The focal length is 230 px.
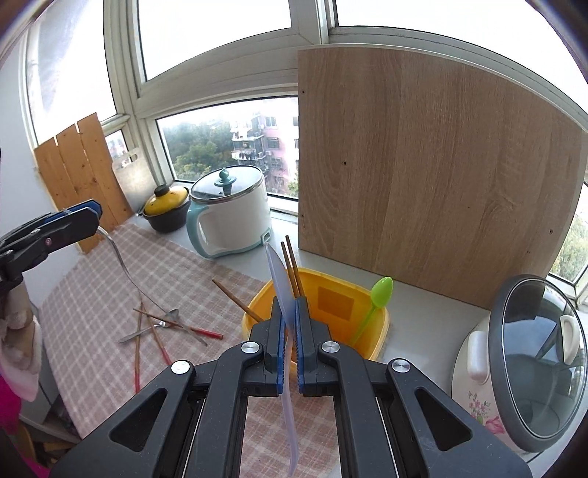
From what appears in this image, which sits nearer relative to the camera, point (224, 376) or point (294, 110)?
point (224, 376)

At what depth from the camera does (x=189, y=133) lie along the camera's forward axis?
25.21 inches

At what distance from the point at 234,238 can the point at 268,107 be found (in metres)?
0.323

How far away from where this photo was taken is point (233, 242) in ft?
1.581

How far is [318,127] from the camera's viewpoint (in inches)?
13.52

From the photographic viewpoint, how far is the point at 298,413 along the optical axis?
253 millimetres

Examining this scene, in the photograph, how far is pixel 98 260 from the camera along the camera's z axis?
21.28 inches

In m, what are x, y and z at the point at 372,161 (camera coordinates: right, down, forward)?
(0.132, -0.133, 0.328)

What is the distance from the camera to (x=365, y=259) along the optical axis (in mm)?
429

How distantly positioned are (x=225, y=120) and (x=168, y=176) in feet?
1.383

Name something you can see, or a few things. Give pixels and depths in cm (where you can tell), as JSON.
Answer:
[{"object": "green spoon", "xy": [381, 292], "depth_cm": 21.3}, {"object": "wooden board", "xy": [422, 164], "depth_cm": 28.7}, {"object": "checked cloth", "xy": [110, 293], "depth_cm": 43.8}, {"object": "metal spoon", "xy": [169, 314], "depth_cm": 38.9}, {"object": "clear plastic spoon", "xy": [278, 279]}]

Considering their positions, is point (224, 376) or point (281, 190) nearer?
point (224, 376)

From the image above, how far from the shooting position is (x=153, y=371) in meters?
0.301

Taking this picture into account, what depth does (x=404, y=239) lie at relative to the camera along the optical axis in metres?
0.364

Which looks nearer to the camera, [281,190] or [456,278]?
[456,278]

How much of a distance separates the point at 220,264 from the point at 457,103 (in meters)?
0.542

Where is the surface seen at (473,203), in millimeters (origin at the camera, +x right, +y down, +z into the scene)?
(287, -65, 265)

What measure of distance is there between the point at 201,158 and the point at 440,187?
0.703 meters
